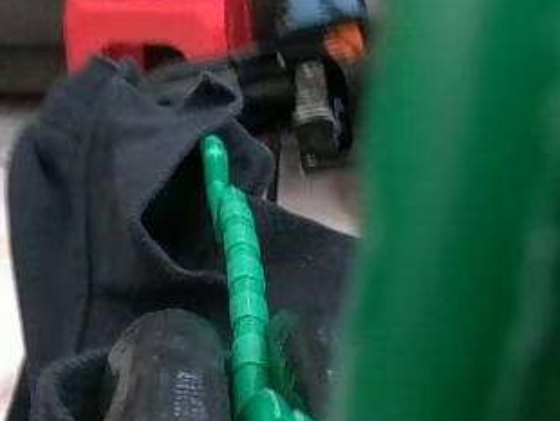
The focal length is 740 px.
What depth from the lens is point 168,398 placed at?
0.223ft

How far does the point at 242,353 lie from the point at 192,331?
0.53 inches

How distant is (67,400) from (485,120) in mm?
69

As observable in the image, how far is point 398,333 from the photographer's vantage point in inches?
2.19

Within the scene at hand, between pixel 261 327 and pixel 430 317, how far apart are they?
4.5 cm

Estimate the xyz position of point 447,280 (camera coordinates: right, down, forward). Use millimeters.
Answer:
(12, 5, 53)

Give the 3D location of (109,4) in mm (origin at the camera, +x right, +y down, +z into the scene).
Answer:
(-284, -339, 1240)

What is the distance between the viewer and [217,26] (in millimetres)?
1201

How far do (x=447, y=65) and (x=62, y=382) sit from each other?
70mm

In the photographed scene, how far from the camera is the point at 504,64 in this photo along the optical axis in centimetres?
5.1

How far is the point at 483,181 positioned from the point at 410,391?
0.053 ft

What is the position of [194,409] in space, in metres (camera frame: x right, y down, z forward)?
(-0.008, 0.019, 0.068)

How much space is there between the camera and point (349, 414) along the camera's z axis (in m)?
0.060

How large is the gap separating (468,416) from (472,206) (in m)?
0.015

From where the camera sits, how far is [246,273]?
0.361 feet

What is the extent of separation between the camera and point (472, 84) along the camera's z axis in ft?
0.171

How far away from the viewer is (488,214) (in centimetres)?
5.2

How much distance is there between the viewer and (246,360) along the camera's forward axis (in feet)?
0.302
